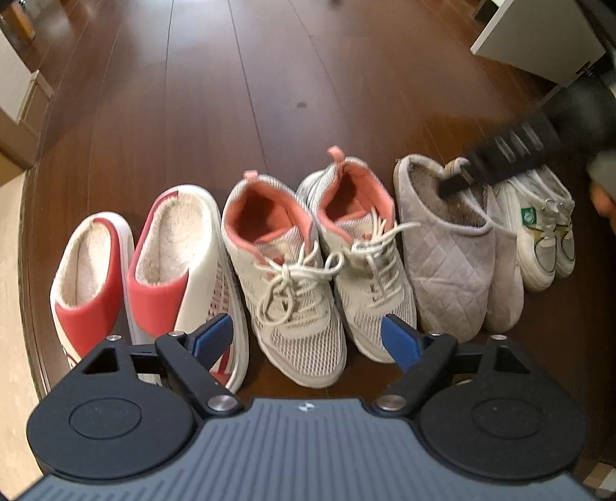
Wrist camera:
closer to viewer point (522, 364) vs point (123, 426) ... point (123, 426)
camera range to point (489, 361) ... 7.5 cm
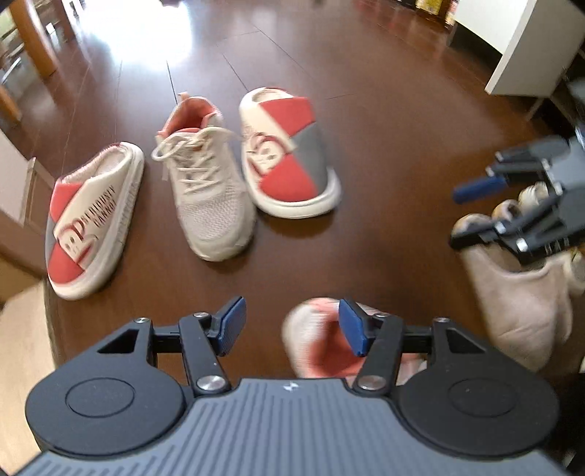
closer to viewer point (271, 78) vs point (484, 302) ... point (484, 302)
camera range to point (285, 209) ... 34.5 cm
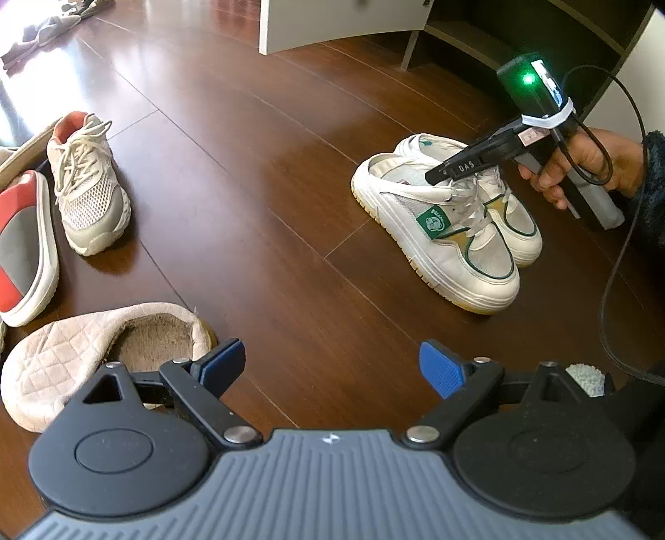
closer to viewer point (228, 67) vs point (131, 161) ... point (131, 161)
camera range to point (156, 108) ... 41.6 cm
